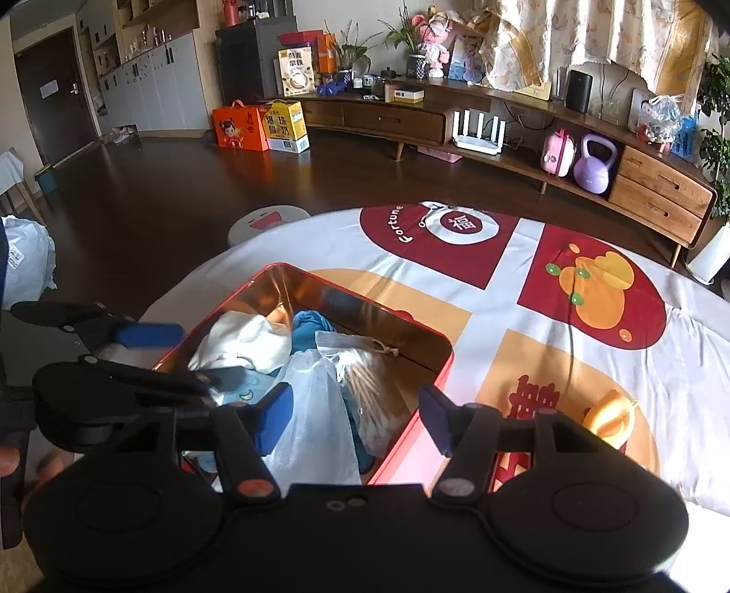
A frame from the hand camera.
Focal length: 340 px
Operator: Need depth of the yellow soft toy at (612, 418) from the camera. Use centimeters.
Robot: 21.4 cm
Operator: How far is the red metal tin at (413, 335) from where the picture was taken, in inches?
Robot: 10.3 in
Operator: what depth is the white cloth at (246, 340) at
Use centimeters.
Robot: 24.2 cm
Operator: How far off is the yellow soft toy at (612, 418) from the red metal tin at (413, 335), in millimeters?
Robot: 188 mm
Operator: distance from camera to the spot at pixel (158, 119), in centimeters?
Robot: 253.7 cm
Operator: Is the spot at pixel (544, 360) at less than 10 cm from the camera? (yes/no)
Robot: No
